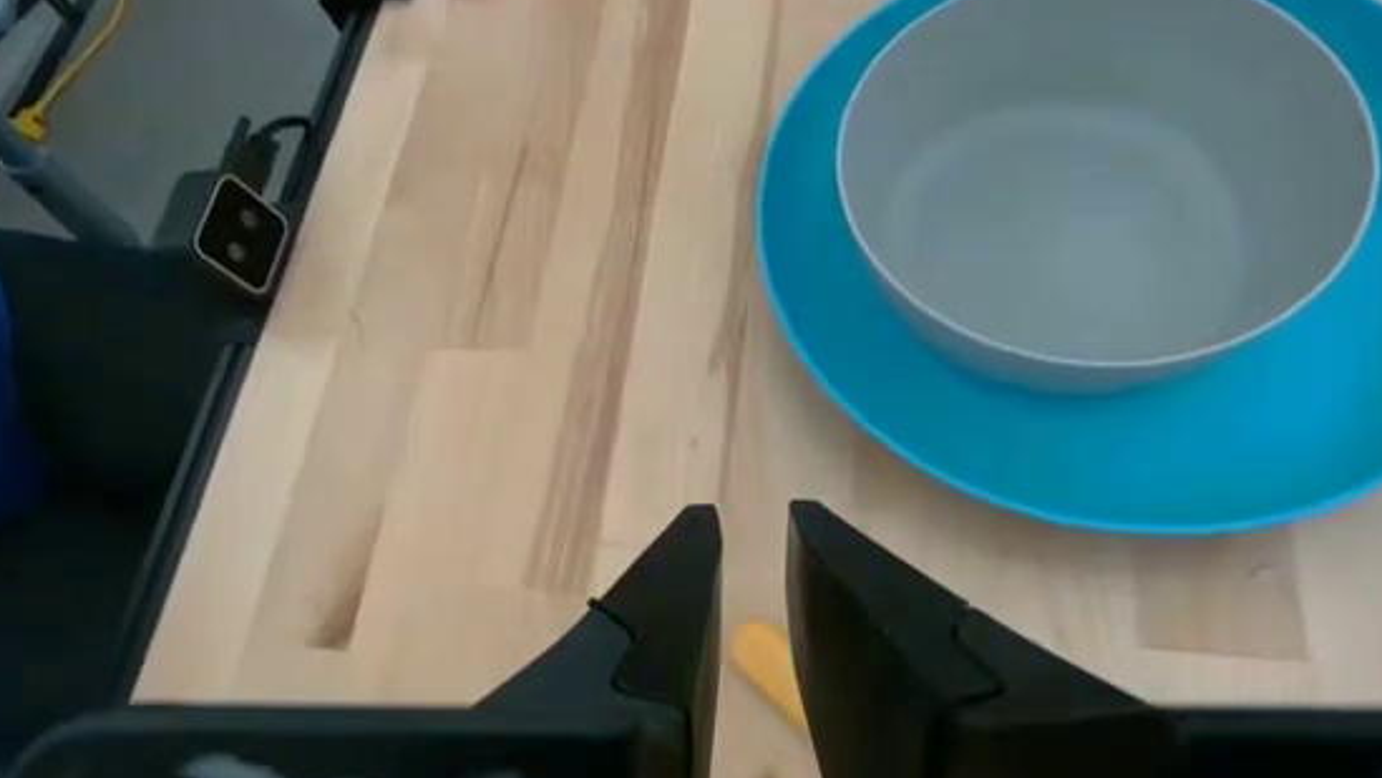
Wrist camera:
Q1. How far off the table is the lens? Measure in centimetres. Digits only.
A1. 29.1

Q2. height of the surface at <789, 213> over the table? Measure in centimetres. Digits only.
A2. 2.6

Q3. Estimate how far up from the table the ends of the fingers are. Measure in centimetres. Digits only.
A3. 18.3

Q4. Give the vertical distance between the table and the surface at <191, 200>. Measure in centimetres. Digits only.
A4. 4.9

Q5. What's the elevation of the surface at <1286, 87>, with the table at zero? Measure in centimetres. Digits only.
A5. 5.4

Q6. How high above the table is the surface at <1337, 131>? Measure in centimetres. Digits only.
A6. 6.0

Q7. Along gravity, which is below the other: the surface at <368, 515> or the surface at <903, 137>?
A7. surface at <368, 515>

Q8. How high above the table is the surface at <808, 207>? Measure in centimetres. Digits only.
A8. 2.2

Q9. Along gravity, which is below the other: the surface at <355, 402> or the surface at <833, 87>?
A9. surface at <355, 402>

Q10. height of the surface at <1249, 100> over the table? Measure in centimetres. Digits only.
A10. 4.2

